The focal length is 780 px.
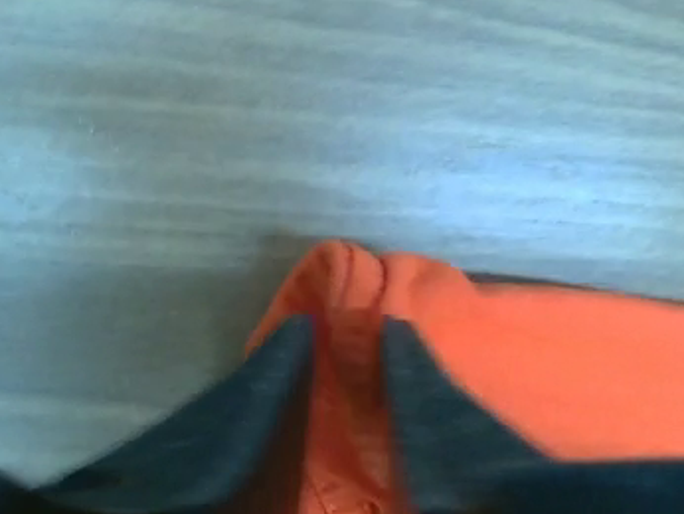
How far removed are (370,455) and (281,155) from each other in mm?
70

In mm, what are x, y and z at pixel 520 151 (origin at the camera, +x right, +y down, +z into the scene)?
(45, -27, 192)

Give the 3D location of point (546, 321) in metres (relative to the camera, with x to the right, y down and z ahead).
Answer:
(0.051, 0.016, 0.191)

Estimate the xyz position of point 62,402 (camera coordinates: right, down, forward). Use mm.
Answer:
(-61, 32, 173)

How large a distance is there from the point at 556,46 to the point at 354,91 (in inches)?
2.13

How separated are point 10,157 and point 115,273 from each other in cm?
3.2

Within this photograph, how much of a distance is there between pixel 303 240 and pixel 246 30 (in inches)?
1.93

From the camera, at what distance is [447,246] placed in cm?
19.1

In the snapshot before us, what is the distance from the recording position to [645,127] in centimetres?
20.1

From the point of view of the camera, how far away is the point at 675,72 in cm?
20.1

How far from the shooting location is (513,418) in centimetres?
19.0

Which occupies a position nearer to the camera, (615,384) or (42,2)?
(42,2)

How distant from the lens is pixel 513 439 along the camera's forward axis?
86 mm

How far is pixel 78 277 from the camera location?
6.71 inches

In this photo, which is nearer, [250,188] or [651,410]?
[250,188]

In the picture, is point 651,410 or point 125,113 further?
point 651,410

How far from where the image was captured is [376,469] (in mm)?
171

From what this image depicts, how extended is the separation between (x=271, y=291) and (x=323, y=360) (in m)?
0.026

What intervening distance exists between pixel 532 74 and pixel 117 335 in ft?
0.385

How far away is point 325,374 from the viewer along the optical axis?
6.45 inches

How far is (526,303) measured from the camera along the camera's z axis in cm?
18.9
